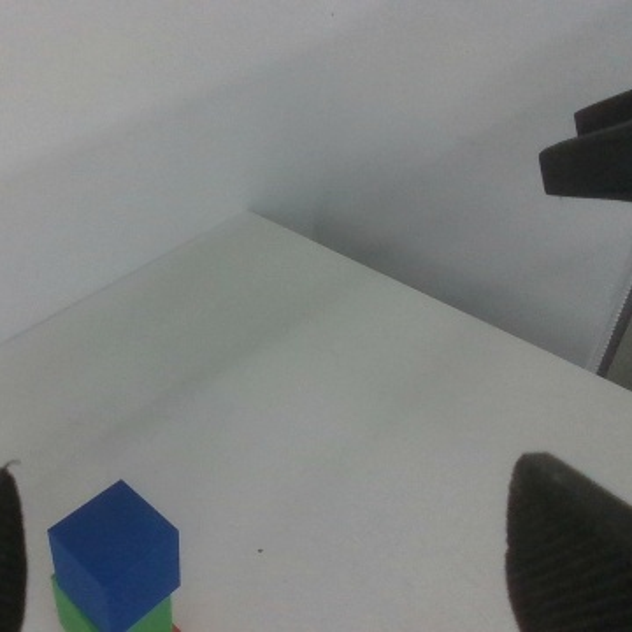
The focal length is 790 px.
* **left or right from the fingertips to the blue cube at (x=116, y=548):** Left.
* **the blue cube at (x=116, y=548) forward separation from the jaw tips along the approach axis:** 10 inches.
